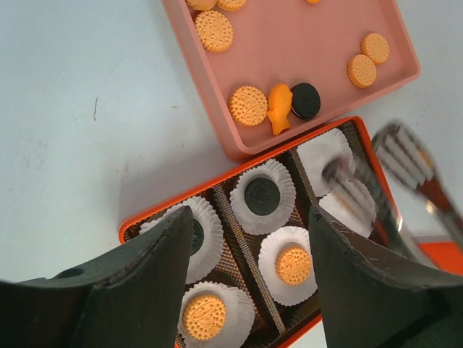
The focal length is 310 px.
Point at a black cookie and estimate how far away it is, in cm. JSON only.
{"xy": [261, 196], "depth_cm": 38.5}
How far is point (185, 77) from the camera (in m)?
0.370
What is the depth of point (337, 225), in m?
0.115
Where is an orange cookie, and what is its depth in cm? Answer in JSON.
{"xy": [361, 67], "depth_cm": 44.7}
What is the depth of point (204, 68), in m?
0.340
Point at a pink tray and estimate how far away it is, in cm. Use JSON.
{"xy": [295, 46], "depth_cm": 41.9}
